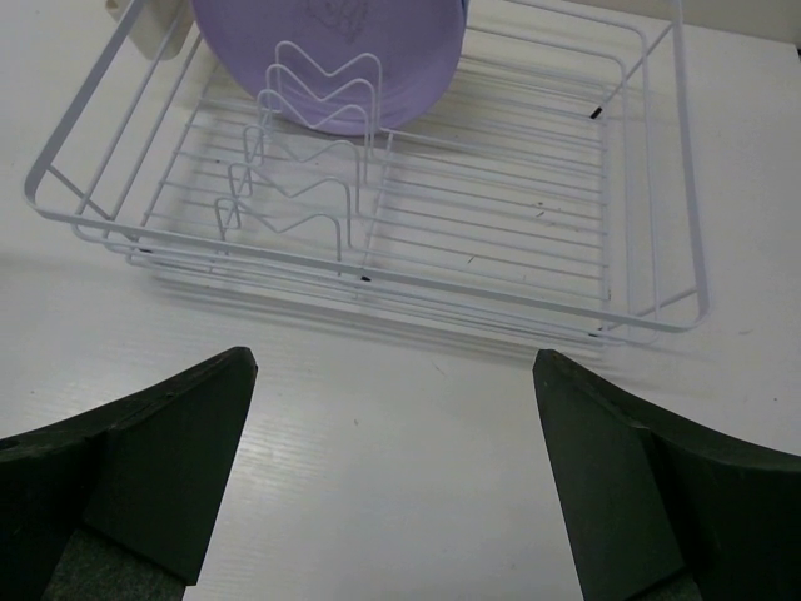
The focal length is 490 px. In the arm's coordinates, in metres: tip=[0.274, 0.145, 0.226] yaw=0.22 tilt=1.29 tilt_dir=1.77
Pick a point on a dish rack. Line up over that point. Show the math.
Dish rack: pixel (521, 215)
Going straight down, the gripper lands at: (388, 448)
Gap right in the picture ≈ 0.112 m
Gap up in the picture ≈ 0.198 m
Picture right, in the arm's axes = (cos(yaw), sin(yaw)) = (cos(0.22), sin(0.22)) = (0.976, 0.218)
Picture up, in the arm's axes = (-sin(yaw), cos(yaw)) = (-0.218, 0.976)
Move = gap right × picture right + gap up × picture up = 0.112 × (0.976, 0.218) + 0.198 × (-0.218, 0.976) = (0.066, 0.218) m
New position = tip + move = (0.274, 0.145) + (0.066, 0.218) = (0.340, 0.363) m
Distance to move = √(0.066² + 0.218²) = 0.228 m
Lined up to begin with (within 0.02 m)? 0.228 ≥ 0.02, so no
